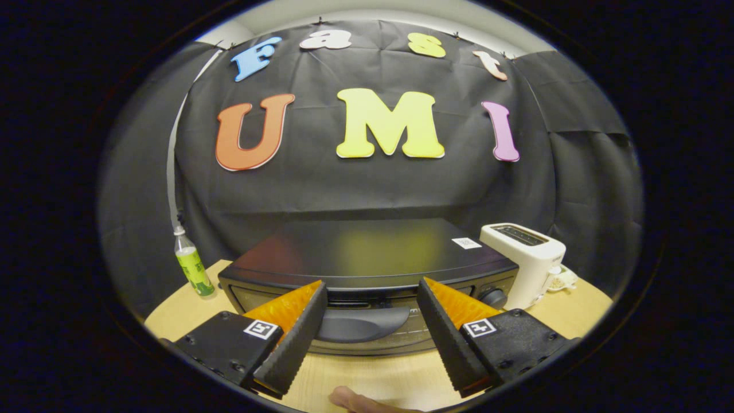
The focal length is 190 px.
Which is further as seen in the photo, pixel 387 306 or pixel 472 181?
pixel 472 181

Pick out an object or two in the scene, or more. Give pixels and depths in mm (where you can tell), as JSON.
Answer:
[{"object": "white slot toaster", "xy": [527, 258], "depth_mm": 222}, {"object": "green label", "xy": [192, 267]}, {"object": "wooden table", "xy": [373, 376]}, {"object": "dark curved door handle", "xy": [358, 324], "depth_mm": 122}, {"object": "black toaster oven", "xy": [367, 253], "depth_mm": 206}]

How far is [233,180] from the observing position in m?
0.480

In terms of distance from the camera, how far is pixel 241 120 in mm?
461

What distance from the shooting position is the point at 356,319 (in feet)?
0.407

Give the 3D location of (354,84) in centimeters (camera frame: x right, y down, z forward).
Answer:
(-6.1, -53.3, 51.4)

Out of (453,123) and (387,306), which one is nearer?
(387,306)

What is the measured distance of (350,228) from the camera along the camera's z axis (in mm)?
301

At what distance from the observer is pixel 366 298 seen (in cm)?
14.0

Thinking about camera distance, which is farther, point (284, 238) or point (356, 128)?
point (356, 128)

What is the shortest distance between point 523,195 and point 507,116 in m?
0.403

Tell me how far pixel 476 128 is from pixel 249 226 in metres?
0.876

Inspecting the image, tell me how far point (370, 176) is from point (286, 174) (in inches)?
9.78

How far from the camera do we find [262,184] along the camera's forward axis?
49.5 cm

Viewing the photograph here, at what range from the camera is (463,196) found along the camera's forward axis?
1.835 feet

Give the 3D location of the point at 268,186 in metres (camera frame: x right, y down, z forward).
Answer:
(-0.310, -0.094, 0.498)

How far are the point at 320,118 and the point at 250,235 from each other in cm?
48.1

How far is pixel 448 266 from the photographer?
0.168m
